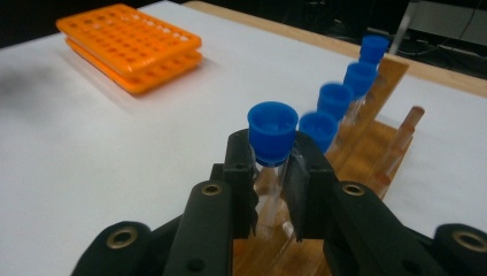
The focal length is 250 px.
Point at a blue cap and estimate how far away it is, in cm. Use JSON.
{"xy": [272, 116], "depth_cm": 8.3}
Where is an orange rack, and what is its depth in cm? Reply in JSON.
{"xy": [139, 48], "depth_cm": 34.1}
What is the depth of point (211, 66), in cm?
39.5
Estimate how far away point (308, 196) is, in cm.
7.5
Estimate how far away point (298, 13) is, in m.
1.543
